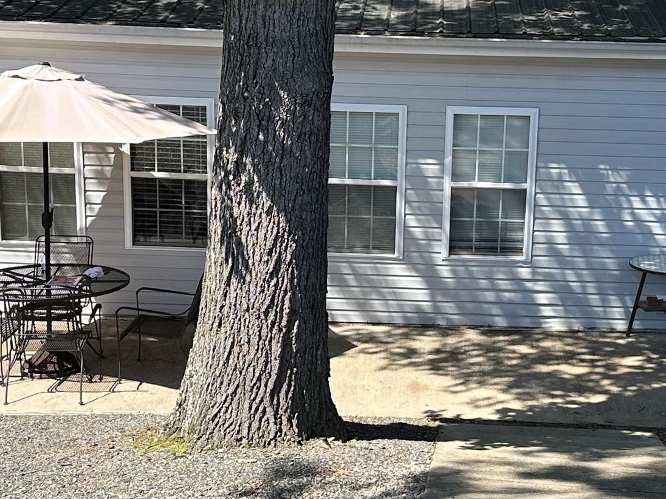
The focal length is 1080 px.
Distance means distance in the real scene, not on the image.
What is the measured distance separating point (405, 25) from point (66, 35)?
10.3ft

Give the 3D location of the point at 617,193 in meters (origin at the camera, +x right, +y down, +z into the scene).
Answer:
(2.75, -0.54, 10.28)

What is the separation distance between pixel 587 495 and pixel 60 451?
3307 millimetres

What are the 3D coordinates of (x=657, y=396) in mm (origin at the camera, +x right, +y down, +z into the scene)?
(2690, 1219, 8766)

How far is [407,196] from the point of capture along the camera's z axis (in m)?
10.5

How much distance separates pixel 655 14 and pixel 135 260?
5.60 metres

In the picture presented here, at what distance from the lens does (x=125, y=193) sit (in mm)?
10673

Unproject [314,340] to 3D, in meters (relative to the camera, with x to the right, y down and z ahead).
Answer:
(-0.11, 0.58, 6.86)

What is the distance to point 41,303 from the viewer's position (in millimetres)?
8789

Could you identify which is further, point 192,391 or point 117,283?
point 117,283

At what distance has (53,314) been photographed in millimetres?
9260

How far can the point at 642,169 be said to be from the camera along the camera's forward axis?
10.2m

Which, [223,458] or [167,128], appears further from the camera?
[167,128]

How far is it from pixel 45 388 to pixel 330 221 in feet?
10.4

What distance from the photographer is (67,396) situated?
8.67 metres

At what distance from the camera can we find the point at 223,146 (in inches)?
265

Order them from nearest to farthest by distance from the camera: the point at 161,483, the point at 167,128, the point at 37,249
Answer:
the point at 161,483, the point at 167,128, the point at 37,249

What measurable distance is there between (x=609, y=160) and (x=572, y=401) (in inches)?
108

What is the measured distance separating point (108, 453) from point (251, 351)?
1110mm

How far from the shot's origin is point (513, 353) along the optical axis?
9.89 m

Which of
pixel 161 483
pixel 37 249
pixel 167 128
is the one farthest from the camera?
pixel 37 249

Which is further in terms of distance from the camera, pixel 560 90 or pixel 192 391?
pixel 560 90

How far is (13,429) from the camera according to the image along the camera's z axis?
24.8 ft
